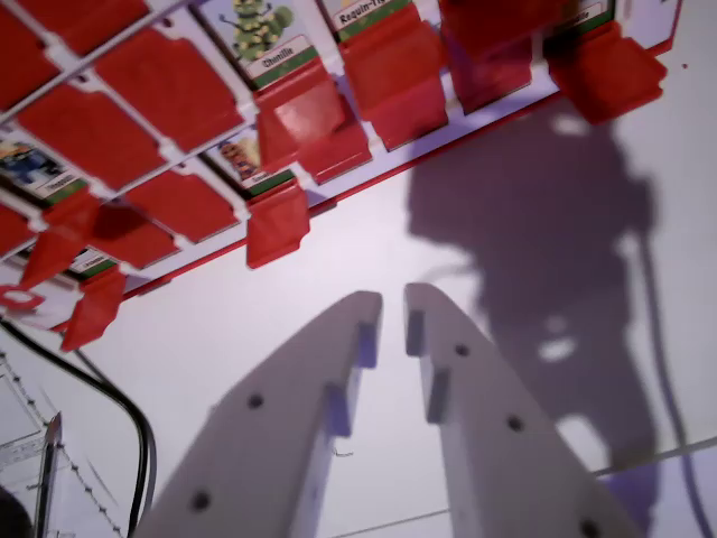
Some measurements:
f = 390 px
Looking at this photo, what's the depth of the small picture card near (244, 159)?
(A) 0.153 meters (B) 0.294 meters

(A)

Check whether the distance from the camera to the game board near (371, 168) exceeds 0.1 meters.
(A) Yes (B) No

(A)

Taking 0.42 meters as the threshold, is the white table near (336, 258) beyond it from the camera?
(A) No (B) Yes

(A)

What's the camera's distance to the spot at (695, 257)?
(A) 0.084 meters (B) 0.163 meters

(B)

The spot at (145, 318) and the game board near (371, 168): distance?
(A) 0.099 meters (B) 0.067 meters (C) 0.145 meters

(C)

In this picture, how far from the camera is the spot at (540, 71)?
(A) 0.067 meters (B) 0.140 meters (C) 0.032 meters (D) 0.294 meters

(B)

